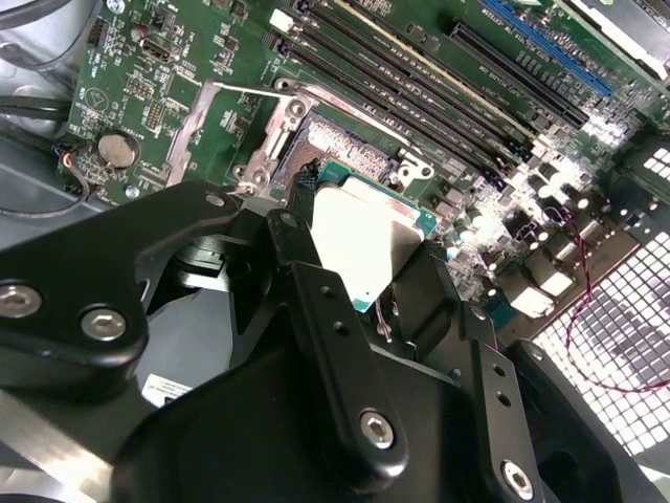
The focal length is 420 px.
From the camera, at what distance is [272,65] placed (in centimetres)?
21.3

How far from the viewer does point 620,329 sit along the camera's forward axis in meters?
0.22

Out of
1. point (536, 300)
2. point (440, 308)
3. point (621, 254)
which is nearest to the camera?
point (440, 308)

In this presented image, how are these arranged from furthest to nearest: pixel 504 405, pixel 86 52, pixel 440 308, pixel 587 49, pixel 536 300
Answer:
1. pixel 536 300
2. pixel 86 52
3. pixel 587 49
4. pixel 440 308
5. pixel 504 405

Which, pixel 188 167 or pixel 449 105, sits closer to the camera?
pixel 449 105

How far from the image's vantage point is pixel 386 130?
22.9 centimetres

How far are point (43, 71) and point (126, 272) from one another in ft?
0.74

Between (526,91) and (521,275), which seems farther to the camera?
(521,275)

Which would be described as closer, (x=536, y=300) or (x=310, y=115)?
(x=310, y=115)

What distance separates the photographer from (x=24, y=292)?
0.06 meters

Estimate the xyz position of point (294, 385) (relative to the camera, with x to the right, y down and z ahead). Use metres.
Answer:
(-0.007, 0.024, 0.074)

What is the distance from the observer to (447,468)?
0.238 feet

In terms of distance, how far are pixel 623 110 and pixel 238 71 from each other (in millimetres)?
209

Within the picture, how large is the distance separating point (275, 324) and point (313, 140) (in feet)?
0.52

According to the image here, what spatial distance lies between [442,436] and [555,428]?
0.04 meters

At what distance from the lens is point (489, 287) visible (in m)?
0.28

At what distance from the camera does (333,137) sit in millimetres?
231

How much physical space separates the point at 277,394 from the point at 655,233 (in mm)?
244

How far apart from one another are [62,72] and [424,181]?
0.21 meters

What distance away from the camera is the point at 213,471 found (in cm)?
5.5

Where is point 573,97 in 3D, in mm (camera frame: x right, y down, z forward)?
(128, -81, 220)

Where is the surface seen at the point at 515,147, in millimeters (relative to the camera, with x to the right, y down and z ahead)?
(101, -57, 229)

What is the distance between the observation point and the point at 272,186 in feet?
0.81
